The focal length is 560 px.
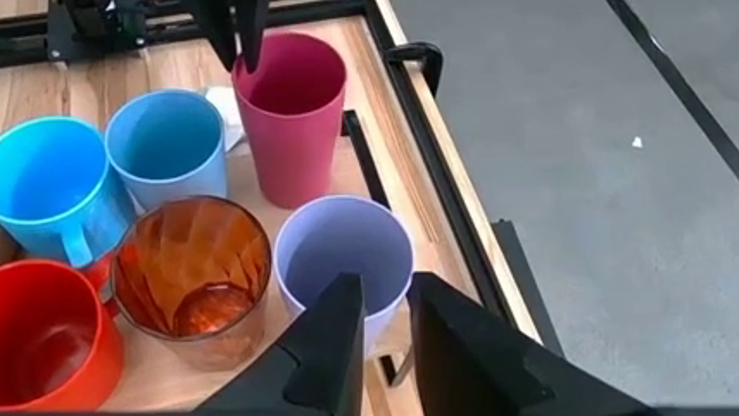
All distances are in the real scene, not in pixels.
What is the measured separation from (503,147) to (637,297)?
0.601m

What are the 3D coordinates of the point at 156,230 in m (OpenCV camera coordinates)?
(-0.131, 0.014, 0.337)

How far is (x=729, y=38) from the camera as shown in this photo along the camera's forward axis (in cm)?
226.6

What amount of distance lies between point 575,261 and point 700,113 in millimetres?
833

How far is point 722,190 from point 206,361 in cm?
194.8

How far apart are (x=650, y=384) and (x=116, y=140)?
1500mm

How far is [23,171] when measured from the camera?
1.274ft

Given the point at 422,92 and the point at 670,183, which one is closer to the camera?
the point at 422,92

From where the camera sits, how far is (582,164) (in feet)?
6.049

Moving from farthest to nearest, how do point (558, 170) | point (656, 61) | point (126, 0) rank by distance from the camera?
point (656, 61), point (558, 170), point (126, 0)

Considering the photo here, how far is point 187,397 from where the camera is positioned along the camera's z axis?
0.382 meters

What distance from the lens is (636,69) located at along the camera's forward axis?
2117 millimetres

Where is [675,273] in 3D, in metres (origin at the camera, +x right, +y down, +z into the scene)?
(0.885, 0.189, 1.663)

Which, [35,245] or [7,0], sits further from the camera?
[7,0]

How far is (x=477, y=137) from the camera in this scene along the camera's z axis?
186.1 cm

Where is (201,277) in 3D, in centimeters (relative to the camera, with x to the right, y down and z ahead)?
(-12.3, 5.0, 40.2)

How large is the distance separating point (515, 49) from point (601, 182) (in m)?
0.624

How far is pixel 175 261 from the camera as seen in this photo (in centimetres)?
37.0

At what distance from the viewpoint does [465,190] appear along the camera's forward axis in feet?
2.178

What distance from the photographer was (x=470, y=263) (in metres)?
0.615

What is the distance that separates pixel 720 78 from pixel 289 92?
87.02 inches

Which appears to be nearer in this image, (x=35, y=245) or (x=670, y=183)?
(x=35, y=245)

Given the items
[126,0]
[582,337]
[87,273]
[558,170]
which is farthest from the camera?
[558,170]
